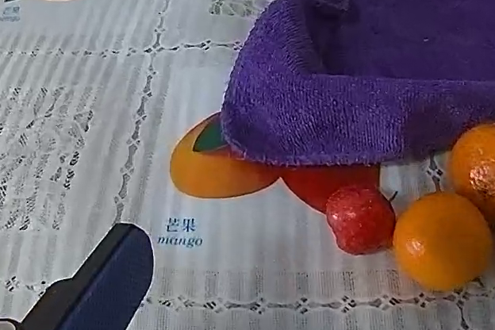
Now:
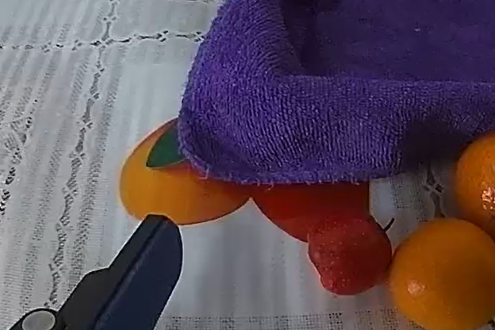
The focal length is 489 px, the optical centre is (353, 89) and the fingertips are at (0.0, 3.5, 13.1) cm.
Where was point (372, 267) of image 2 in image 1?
[378, 233]
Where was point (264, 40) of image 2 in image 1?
[292, 46]
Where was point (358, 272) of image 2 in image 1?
[366, 237]
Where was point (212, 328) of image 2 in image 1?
[245, 280]
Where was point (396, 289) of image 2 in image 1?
[398, 252]
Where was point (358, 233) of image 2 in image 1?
[367, 204]
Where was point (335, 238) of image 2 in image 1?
[348, 208]
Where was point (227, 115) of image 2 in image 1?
[262, 107]
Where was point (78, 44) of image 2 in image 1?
[131, 51]
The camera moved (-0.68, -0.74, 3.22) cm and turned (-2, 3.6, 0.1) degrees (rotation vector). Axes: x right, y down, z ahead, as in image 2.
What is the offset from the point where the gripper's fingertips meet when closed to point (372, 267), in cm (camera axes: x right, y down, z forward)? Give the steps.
Match in image 1: (378, 233)
Lens distortion: too large to triangulate
Depth by eye ≈ 12.5 cm
Right of the camera ≈ 0.5 cm
Down from the camera ≈ 4.8 cm
Offset = (right, down, depth) - fingertips = (0.5, 4.8, 12.5) - (0.0, 3.5, 13.1) = (0.5, 1.3, -0.6) cm
If I closed now, would that point be between the fingertips? maybe
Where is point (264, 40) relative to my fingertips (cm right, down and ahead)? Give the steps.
Match in image 1: (292, 46)
Lens distortion: small
With the camera's turn undone = (292, 46) rotated by (2, -3.6, -0.1) degrees = (260, 28)
Disparity in y = 28 - 40 = -12 px
Pixels from centre = 28 - 89 = -61 px
Depth = (focal length · move down - pixels from centre · move ahead) / disparity = (489 · (-0.74) - (-61) · 3.22) / (-12) = (-361.86 - (-196.42)) / (-12) = -165.44 / (-12) = 13.8 cm
Right of the camera = (x - centre x) · depth / focal length = (264 - 353) · 13.8 / 489 = -2.5 cm
Down from the camera = (y - centre y) · depth / focal length = (40 - 89) · 13.8 / 489 = -1.4 cm
Offset = (right, down, depth) - fingertips = (-2.5, -1.4, 13.8) - (0.0, 3.5, 13.1) = (-2.5, -4.9, 0.7) cm
If I closed now, would that point be between the fingertips? no
